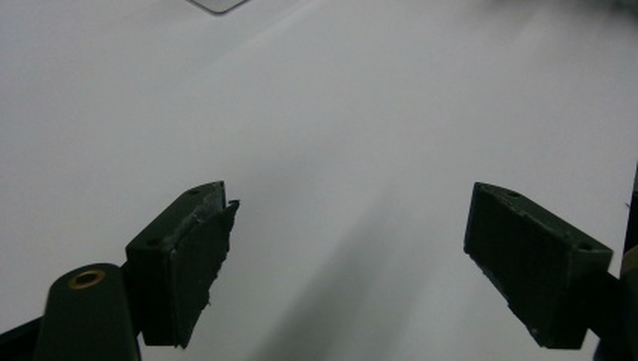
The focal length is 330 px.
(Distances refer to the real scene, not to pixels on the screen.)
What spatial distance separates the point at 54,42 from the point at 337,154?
209 millimetres

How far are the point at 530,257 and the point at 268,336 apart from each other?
0.348 ft

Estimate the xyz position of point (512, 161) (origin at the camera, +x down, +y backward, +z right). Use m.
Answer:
(-0.011, -0.205, 0.123)

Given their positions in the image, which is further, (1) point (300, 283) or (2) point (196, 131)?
(2) point (196, 131)

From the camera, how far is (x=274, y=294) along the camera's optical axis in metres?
0.15

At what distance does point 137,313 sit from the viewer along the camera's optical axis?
0.220 ft

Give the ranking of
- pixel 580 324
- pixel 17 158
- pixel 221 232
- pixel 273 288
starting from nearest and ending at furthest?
pixel 580 324 → pixel 221 232 → pixel 273 288 → pixel 17 158

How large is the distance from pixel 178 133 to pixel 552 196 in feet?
0.74

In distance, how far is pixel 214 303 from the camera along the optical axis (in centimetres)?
14.3

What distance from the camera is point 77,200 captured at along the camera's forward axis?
161 mm

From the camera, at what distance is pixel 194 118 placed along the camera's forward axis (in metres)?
0.20

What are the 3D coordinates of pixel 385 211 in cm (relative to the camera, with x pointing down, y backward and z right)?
(1.7, -17.7, 3.7)

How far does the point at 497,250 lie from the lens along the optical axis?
8.5 cm

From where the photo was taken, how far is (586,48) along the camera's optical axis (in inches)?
11.23

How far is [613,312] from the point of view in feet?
0.20

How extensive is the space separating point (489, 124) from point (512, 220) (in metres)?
0.16

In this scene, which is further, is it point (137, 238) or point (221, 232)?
point (221, 232)

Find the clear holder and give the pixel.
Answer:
(217, 5)
